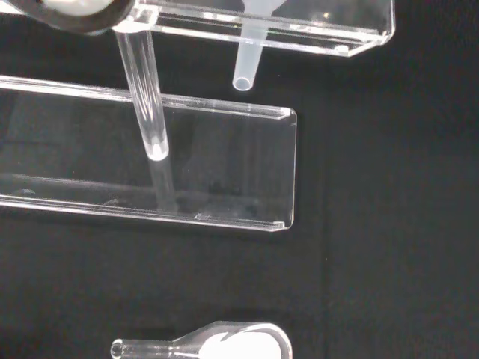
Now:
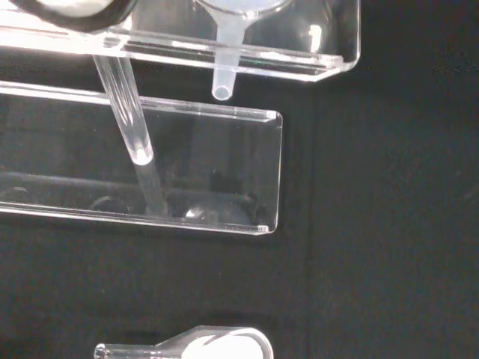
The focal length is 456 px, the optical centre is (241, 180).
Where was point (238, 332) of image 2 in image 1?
[256, 327]
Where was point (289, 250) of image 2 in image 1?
[305, 246]
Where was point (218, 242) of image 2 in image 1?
[234, 238]
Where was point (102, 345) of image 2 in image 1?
[119, 341]
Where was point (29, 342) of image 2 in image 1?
[42, 339]
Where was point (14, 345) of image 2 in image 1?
[27, 341]
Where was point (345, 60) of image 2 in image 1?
[380, 34]
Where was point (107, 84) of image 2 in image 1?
[128, 72]
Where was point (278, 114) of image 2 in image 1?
[292, 111]
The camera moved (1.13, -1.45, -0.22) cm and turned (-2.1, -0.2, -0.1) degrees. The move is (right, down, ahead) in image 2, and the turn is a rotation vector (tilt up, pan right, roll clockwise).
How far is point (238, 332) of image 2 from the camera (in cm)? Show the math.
Same point in image 1: (256, 327)
Lens distortion: small
Corrected for the turn = (256, 327) rotated by (2.1, 0.2, 0.1) degrees = (257, 309)
Parallax in y = 309 - 332 = -23 px
Pixels from centre = 309 - 180 = 129 px
Depth = (focal length · move down - pixels from centre · move ahead) / parallax = (456 · (-1.45) - 129 · (-0.22)) / (-23) = (-661.2 - (-28.38)) / (-23) = -632.82 / (-23) = 27.5 cm
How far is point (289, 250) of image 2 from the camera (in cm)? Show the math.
Same point in image 1: (305, 246)
Lens distortion: small
Corrected for the turn = (305, 246) rotated by (2.1, 0.2, 0.1) degrees = (306, 229)
Parallax in y = 229 - 250 = -21 px
Pixels from centre = 229 - 180 = 49 px
Depth = (focal length · move down - pixels from centre · move ahead) / parallax = (456 · (-1.45) - 49 · (-0.22)) / (-21) = (-661.2 - (-10.78)) / (-21) = -650.42 / (-21) = 31.0 cm
